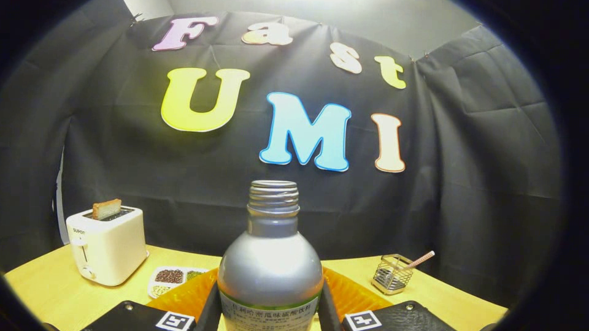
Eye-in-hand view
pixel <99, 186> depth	0.472 m.
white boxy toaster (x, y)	<107, 245>
